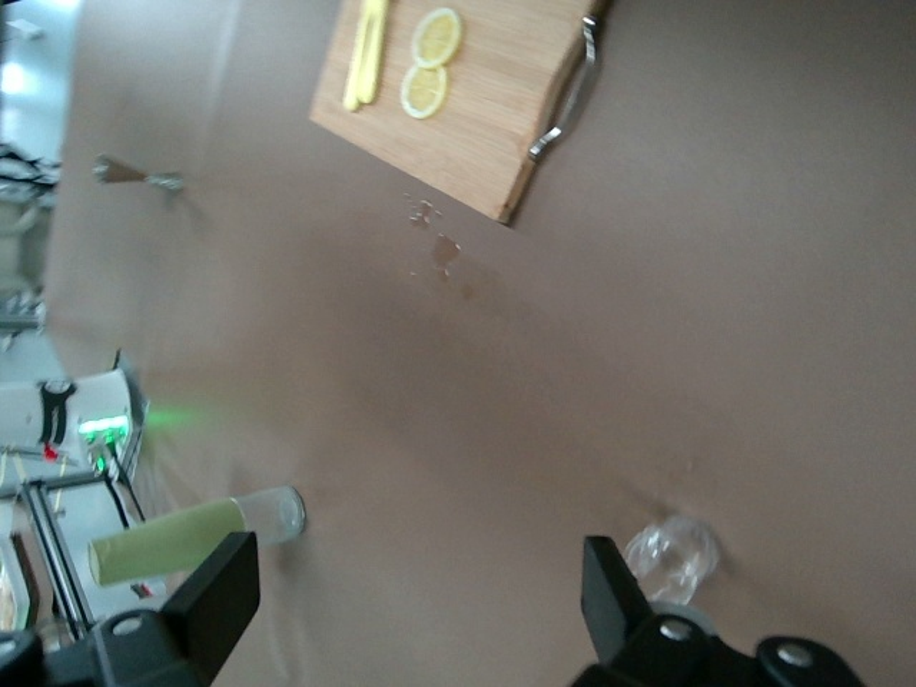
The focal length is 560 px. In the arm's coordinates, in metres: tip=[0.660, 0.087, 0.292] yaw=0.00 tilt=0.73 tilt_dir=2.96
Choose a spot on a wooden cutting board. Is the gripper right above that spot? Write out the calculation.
Wooden cutting board: pixel (520, 50)
Going straight down, the gripper lands at: (721, 429)
Gap right in the picture ≈ -0.154 m
Gap up in the picture ≈ 0.316 m
Picture right, in the arm's axes = (cos(yaw), sin(yaw)) = (cos(0.00), sin(0.00)) = (1.000, 0.000)
Picture up, in the arm's axes = (-sin(yaw), cos(yaw)) = (0.000, 1.000)
Move = gap right × picture right + gap up × picture up = -0.154 × (1.000, 0.000) + 0.316 × (0.000, 1.000) = (-0.154, 0.316) m
Goal = tip + move = (0.660, 0.087) + (-0.154, 0.316) = (0.506, 0.403) m
Distance to move = √((-0.154)² + 0.316²) = 0.352 m
Lined up (within 0.02 m)? 0.352 ≥ 0.02, so no
